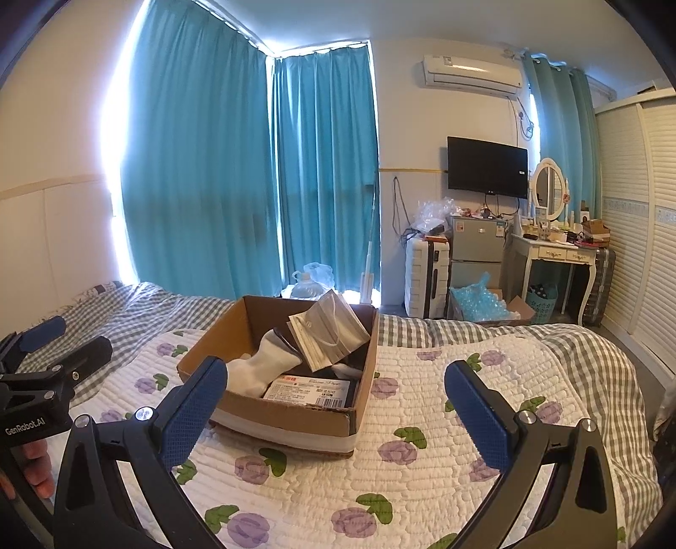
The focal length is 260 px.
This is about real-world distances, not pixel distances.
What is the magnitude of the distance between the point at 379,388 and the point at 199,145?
61.21 inches

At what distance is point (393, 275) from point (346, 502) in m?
2.072

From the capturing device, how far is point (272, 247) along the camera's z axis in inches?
86.77

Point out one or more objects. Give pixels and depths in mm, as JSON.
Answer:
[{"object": "box", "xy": [295, 415], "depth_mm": 227}, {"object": "sock", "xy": [262, 367], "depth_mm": 302}]

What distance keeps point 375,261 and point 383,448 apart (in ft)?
6.687

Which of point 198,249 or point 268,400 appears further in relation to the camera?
point 198,249

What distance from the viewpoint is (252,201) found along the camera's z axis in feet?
6.101

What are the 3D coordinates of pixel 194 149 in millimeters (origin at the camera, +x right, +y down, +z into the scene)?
(-820, -772, 1186)

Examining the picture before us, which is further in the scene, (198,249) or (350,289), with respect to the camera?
(350,289)

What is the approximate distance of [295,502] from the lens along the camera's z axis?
206mm

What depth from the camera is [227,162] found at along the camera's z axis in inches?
59.24

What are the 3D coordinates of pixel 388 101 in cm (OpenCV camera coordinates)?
(42.3, -150.3, 173.1)

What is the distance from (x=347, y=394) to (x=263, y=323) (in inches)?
7.89

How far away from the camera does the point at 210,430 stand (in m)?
0.289

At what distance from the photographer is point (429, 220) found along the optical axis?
1711 mm

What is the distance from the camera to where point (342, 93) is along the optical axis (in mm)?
1839

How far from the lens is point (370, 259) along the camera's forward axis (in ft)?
7.306
